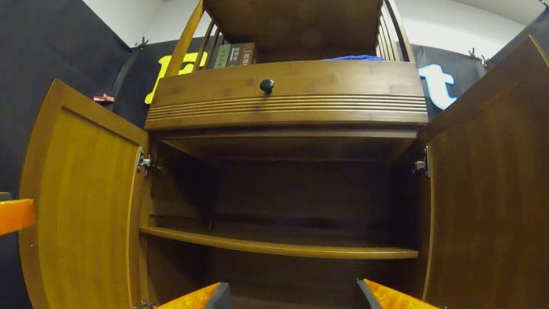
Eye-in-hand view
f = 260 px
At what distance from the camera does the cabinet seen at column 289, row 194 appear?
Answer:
about 0.731 m
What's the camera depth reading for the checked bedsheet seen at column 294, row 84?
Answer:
no checked bedsheet visible
